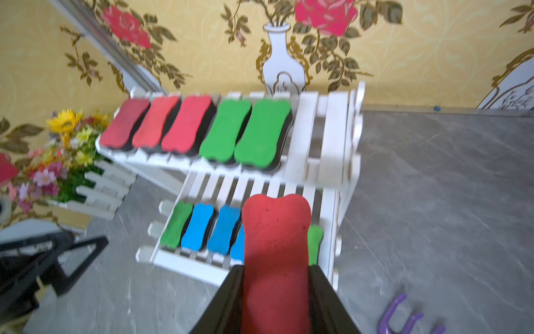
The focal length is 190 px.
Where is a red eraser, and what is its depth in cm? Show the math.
Pixel: (277, 219)
Opposite edges: (244, 264), (308, 264)
Size in the image = 308 - 244 = 64 px
True size ≈ 3.0 cm
Distance from the camera = focal length · true size / size in the image = 190 · 3.0 / 64 = 8.9 cm
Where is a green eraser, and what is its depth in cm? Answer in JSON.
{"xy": [171, 237], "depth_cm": 30.9}
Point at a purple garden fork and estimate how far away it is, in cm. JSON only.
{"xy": [384, 323], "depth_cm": 31.6}
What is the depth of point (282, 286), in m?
0.083
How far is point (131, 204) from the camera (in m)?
0.550
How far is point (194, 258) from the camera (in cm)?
30.7
